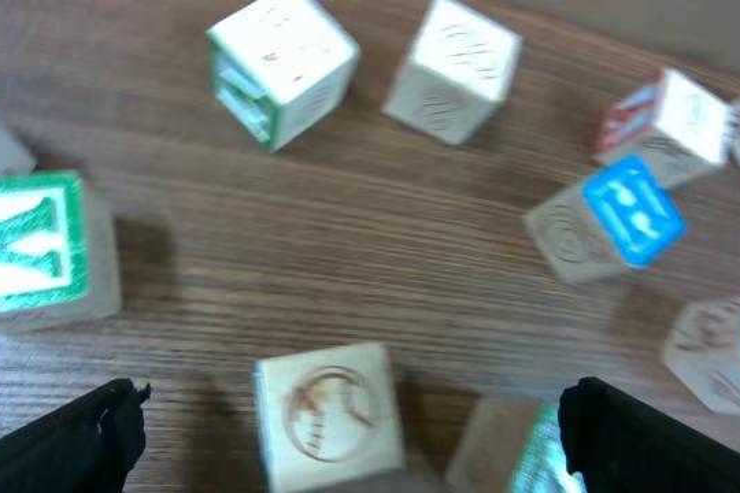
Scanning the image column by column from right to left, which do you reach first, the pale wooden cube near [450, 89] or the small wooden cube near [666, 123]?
The small wooden cube.

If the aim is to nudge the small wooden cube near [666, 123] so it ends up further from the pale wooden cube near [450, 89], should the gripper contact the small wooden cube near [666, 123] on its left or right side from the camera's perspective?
Left.

